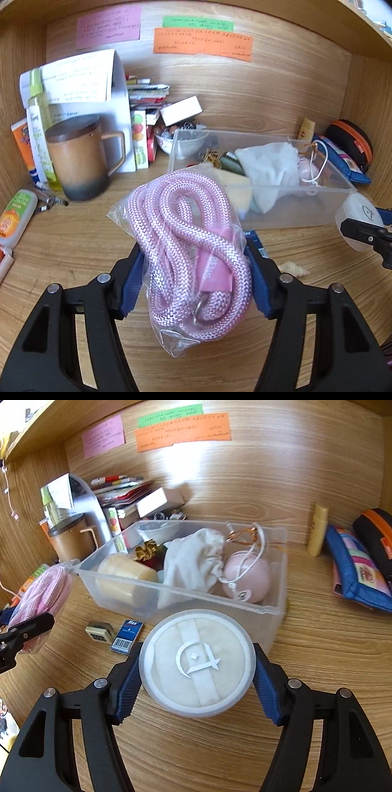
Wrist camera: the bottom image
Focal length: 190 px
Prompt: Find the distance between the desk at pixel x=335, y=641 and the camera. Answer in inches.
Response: That's 7 inches.

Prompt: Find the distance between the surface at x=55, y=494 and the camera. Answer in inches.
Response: That's 11 inches.

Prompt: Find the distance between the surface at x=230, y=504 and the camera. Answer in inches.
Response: That's 14 inches.

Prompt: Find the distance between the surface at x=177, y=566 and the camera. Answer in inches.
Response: That's 8 inches.

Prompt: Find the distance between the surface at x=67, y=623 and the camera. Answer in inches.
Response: That's 10 inches.

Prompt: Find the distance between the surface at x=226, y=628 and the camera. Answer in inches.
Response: That's 4 inches.

